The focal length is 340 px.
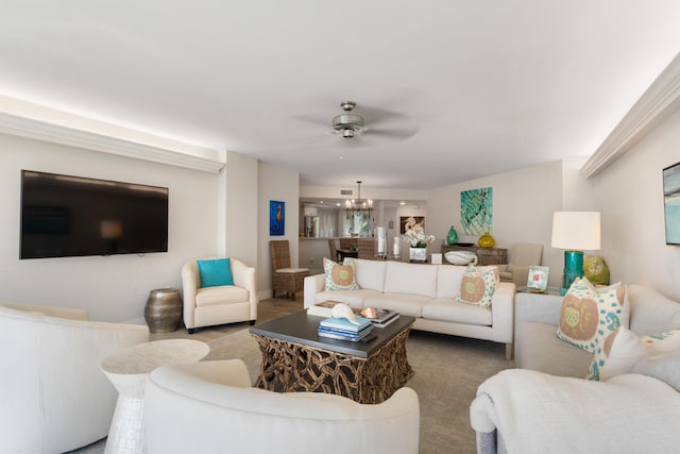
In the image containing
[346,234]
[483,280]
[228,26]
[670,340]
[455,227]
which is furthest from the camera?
[346,234]

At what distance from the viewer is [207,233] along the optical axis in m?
5.04

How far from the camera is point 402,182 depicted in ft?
26.5

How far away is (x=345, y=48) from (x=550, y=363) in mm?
2277

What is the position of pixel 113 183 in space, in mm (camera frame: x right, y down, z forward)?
(-2592, -498, 3855)

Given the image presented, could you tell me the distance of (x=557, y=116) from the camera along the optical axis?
3.40 metres

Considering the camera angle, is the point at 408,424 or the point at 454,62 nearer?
the point at 408,424

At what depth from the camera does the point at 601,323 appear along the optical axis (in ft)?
6.70

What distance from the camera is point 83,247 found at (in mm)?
3574

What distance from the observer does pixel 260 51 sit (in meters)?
2.22

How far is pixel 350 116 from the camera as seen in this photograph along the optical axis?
10.3 feet

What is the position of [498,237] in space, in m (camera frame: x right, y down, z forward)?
(3.20, 0.21, 6.81)

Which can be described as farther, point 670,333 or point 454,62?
point 454,62

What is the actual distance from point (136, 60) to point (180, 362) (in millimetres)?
2050

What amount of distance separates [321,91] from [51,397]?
2.68 meters

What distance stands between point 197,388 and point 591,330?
2306 millimetres

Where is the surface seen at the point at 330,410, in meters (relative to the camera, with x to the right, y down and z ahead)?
(-0.02, 0.42, 0.77)

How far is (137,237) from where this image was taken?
4074 millimetres

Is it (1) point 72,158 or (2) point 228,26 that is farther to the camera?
(1) point 72,158

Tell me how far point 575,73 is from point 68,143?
4.59 meters

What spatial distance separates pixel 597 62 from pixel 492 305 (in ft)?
7.24

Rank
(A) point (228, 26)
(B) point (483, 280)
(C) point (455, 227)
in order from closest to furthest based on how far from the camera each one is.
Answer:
(A) point (228, 26)
(B) point (483, 280)
(C) point (455, 227)

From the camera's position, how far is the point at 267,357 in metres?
2.61
